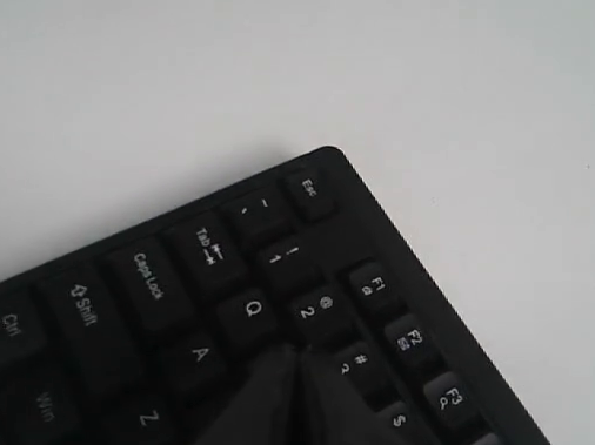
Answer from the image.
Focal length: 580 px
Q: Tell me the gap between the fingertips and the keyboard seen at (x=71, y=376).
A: Estimated at 6.7 cm.
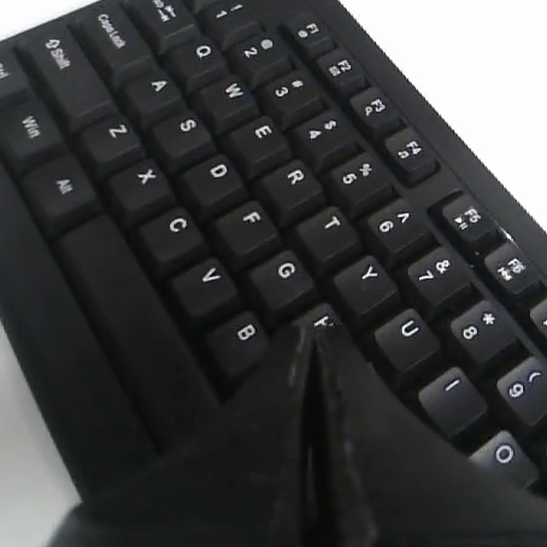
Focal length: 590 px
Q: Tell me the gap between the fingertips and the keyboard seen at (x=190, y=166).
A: Estimated at 9.0 cm.
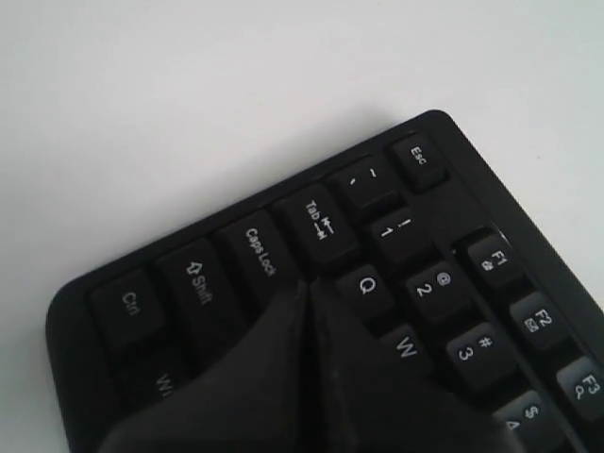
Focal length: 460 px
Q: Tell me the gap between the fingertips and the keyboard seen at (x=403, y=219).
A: Estimated at 4.5 cm.
